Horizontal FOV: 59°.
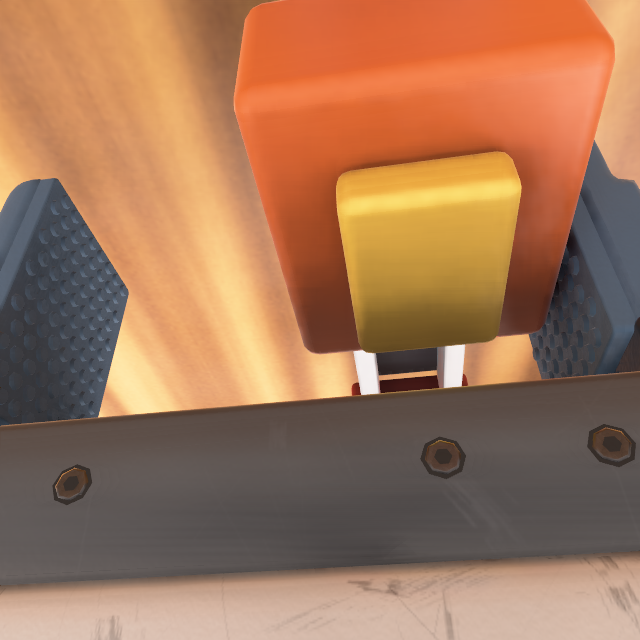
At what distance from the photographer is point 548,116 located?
0.067 meters

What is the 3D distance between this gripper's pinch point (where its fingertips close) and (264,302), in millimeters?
65

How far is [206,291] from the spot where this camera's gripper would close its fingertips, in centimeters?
6.7

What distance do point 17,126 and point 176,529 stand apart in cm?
11.7

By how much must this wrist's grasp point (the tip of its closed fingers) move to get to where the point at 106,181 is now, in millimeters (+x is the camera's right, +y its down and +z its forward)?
(-51, -13, 21)

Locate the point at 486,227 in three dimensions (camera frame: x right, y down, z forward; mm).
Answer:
(20, -11, 70)

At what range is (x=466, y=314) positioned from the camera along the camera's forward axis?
83mm

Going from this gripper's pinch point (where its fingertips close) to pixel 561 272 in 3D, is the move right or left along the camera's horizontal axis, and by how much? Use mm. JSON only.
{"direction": "right", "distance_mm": 46}

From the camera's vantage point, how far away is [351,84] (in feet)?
0.211

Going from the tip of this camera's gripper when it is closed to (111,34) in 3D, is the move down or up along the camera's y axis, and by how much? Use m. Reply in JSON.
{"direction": "up", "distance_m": 0.037}

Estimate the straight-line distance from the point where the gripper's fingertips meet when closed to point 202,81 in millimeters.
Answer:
37

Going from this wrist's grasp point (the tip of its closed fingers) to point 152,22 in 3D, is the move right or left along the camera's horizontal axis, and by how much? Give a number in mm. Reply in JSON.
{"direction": "left", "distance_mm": 30}

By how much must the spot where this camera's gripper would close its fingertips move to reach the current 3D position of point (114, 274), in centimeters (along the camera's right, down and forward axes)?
(-4.6, 1.2, 1.1)

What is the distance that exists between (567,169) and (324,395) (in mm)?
176

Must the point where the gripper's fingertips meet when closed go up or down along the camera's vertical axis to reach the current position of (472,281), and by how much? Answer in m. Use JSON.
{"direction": "down", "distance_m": 0.018}

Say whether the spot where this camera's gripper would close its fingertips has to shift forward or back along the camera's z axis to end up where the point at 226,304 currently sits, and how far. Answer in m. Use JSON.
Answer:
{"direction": "forward", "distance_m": 0.062}

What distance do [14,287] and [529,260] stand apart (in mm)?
88

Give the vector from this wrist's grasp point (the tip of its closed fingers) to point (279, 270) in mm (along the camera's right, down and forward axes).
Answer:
(-8, 8, 49)

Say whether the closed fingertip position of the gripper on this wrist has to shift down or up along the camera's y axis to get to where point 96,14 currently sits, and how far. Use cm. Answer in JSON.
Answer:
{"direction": "up", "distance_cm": 3.9}

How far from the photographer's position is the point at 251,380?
22.9 cm
